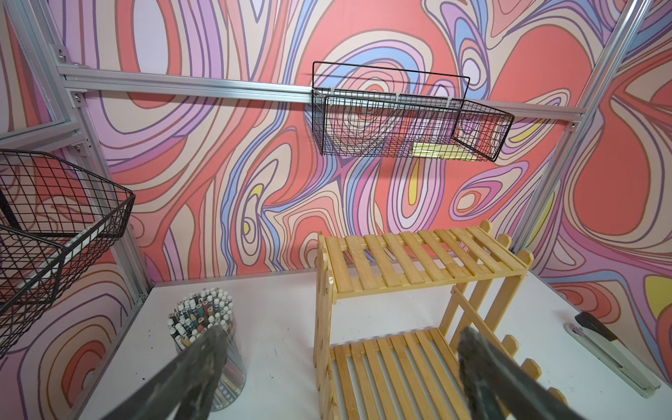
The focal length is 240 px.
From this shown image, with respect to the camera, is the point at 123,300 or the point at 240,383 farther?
the point at 123,300

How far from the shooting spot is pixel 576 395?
0.459 m

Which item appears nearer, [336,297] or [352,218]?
[336,297]

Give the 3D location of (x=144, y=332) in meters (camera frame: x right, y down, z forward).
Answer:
(-0.412, 0.252, 0.500)

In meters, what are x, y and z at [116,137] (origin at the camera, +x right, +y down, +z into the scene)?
(-0.447, -0.130, 0.473)

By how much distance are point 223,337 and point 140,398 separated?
0.036 m

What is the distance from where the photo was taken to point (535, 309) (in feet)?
2.076

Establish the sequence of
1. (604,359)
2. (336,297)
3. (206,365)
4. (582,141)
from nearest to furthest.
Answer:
(206,365)
(336,297)
(604,359)
(582,141)

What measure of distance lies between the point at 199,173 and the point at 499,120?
79.0 centimetres

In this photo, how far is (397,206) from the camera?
28.04 inches

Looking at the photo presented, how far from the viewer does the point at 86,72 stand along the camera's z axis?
1.321 ft

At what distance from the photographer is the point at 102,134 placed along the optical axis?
18.31 inches

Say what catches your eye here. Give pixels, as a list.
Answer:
- wooden shelves [419,268]

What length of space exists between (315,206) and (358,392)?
0.400 m

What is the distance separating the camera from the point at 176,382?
0.070 metres

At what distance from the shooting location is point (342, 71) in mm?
517

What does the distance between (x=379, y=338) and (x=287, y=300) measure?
0.238 m

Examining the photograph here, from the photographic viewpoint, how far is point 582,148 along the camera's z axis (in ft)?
2.222
